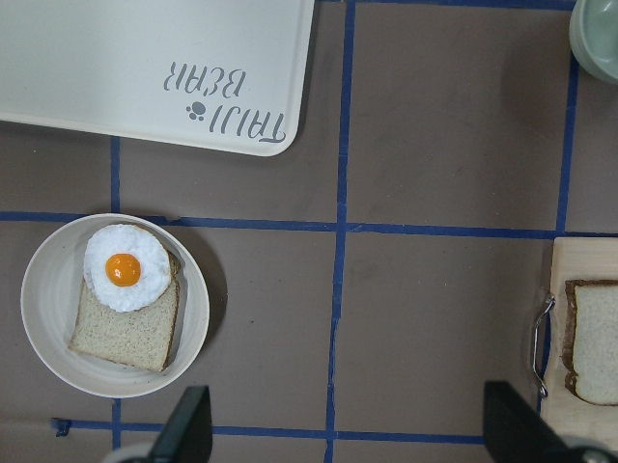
[request] To slide the egg at (127,275) toward the centre of the photo, which side of it should you push on, right or left?
1. right
2. left
[reply] 2.
[request] Compared with the spot now at the image centre, does the egg at (127,275) slip out of the picture later or earlier when the camera turns left?
1. earlier
2. later
[reply] 2.
[request] Which half of the picture (right or left) would you mask so that the plate at (54,274) disappears?
1. right
2. left
[reply] 2.
